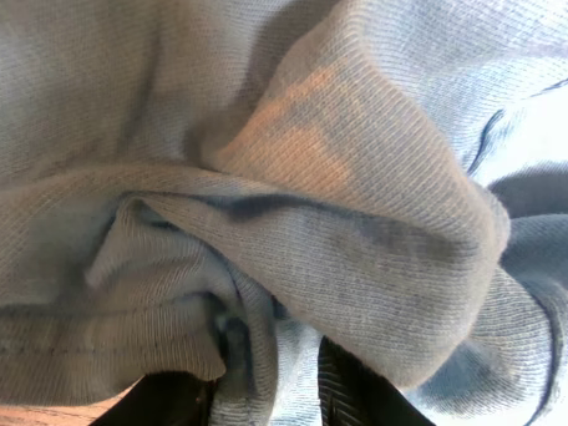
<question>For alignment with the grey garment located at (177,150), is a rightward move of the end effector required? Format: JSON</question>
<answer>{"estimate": false}</answer>
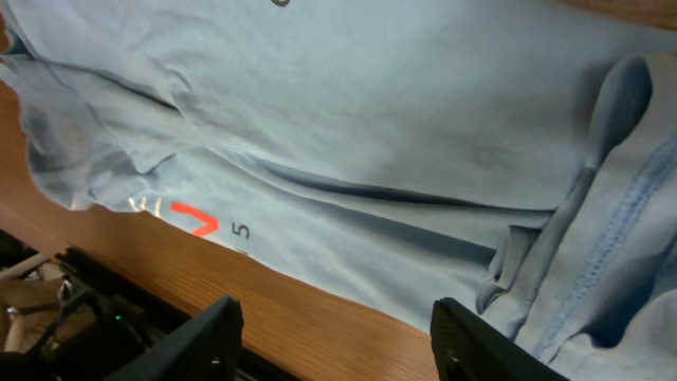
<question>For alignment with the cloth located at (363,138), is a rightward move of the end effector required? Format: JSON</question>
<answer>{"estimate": true}</answer>
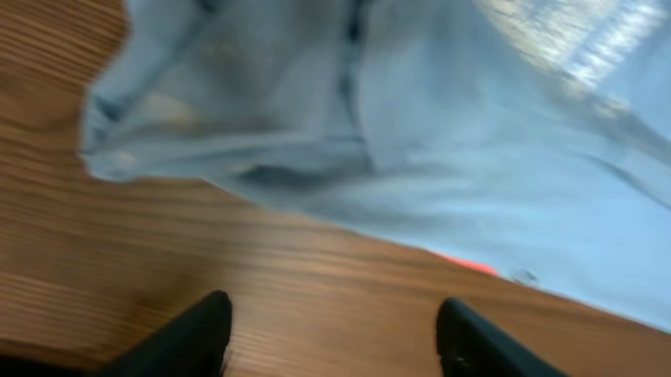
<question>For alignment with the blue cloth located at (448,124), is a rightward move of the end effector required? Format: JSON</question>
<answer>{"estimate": true}</answer>
